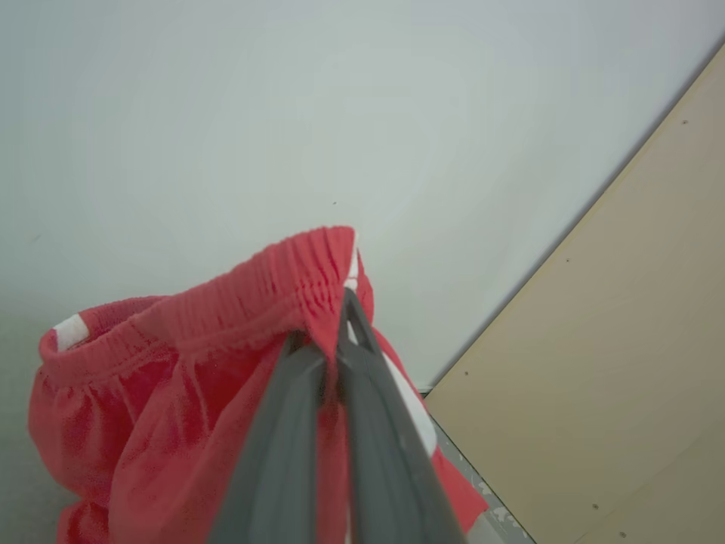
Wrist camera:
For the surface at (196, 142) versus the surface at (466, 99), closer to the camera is the surface at (196, 142).
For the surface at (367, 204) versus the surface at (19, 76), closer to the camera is the surface at (19, 76).
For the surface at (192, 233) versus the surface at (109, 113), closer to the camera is the surface at (109, 113).
